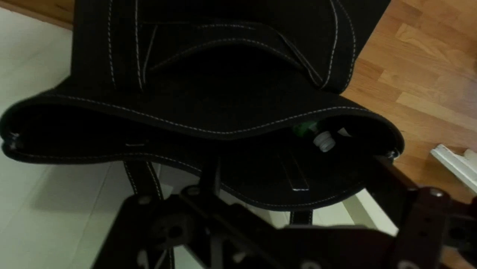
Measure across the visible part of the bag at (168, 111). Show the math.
Physical size: about 35.0 cm
Edge pixels: (6, 111), (371, 111)
Size in the image = 371 - 6 = 365 px
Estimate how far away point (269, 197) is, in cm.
36.3
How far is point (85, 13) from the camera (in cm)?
47.6
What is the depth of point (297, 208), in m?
0.357
